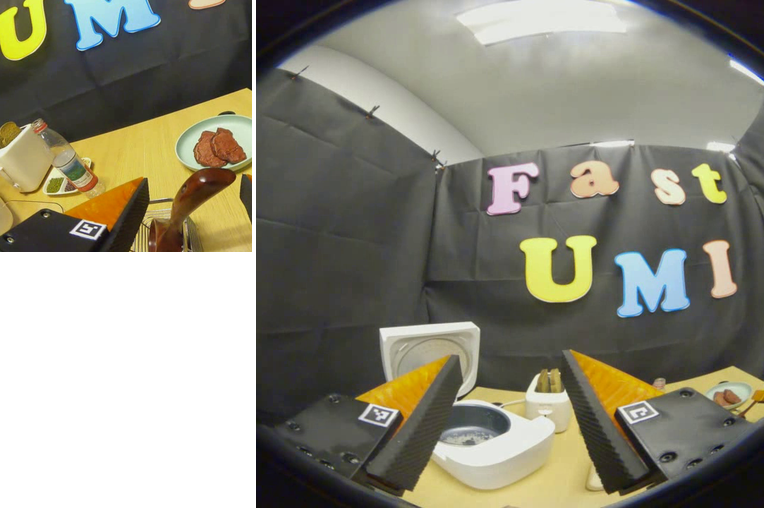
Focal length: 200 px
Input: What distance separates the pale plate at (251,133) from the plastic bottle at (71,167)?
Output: Just about 38.6 cm.
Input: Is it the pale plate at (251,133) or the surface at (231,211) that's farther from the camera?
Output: Probably the pale plate at (251,133).
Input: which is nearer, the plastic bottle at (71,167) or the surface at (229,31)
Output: It's the plastic bottle at (71,167).
